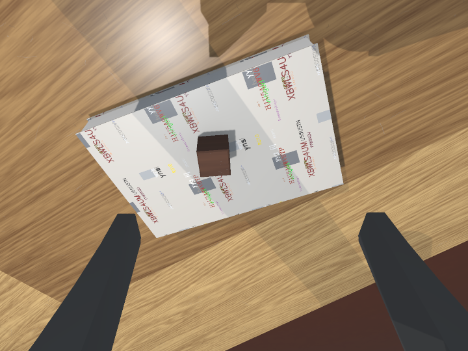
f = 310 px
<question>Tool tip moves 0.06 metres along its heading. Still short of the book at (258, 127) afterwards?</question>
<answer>yes</answer>
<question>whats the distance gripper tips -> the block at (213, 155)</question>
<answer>roughly 0.112 metres</answer>
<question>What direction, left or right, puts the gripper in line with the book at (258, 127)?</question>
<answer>right</answer>
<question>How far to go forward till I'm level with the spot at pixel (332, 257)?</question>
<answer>roughly 0.163 metres</answer>
